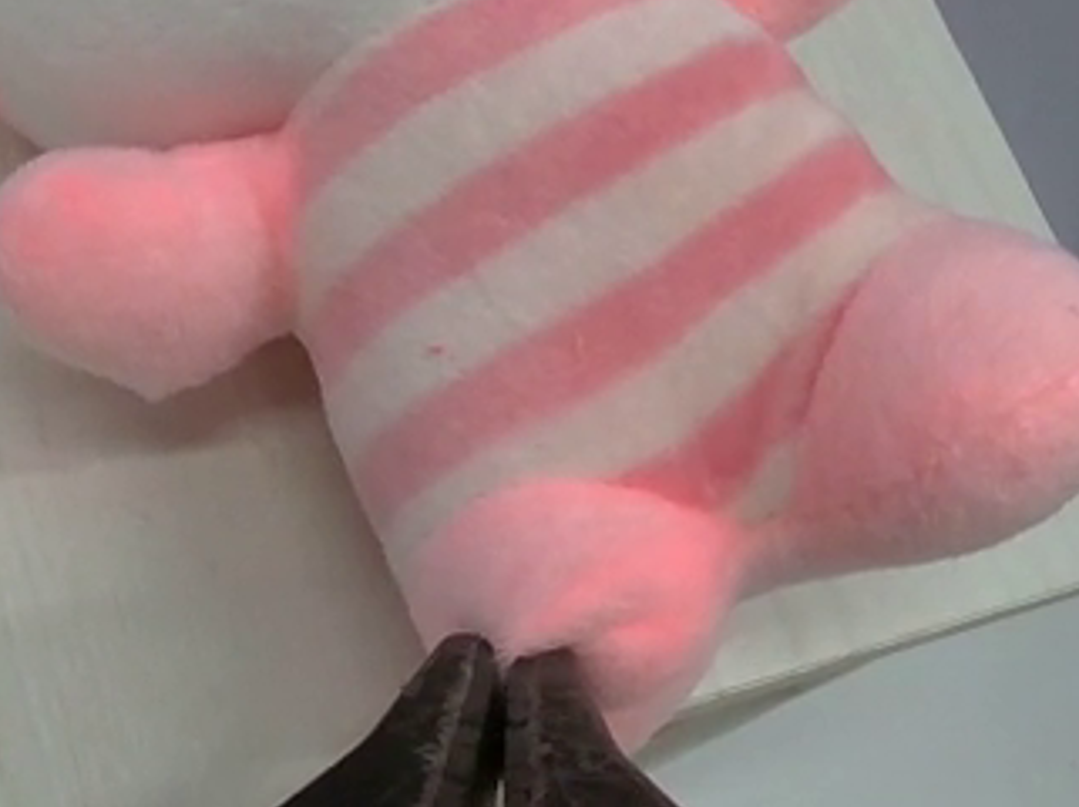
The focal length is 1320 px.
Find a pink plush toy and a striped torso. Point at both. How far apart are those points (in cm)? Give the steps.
Pink plush toy: at (351, 1), depth: about 15.2 cm
Striped torso: at (596, 226), depth: about 15.4 cm
Gap across the image: about 3.9 cm
Depth gap = 15.4 - 15.2 = 0.2 cm
Total distance = sqrt(gap across the image^2 + depth gap^2) = sqrt(3.9^2 + 0.2^2) = 3.9 cm
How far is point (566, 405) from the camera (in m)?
0.152
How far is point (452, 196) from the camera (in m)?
0.154
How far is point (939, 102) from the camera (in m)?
0.297
